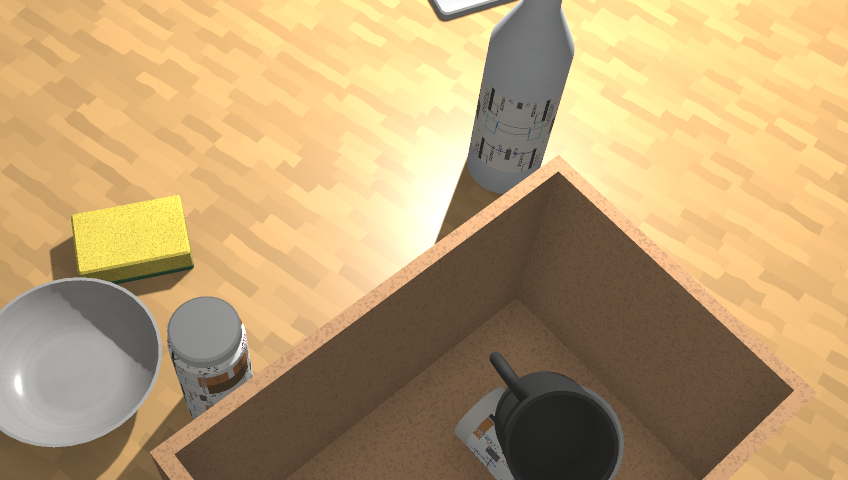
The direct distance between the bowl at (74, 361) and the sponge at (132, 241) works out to 12.0 cm.
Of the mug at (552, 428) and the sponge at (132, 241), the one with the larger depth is the sponge.
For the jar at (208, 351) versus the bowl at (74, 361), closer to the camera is the jar.
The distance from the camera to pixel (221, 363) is 80.4 cm.
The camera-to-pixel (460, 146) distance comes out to 109.1 cm.
